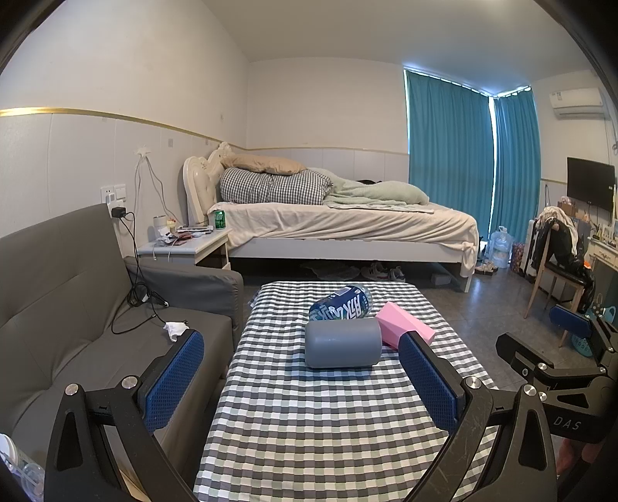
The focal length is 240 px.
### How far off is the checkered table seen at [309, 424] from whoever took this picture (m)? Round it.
0.23

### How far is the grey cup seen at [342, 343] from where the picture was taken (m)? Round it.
0.30

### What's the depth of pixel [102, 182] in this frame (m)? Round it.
0.75

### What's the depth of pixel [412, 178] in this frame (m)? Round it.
2.75

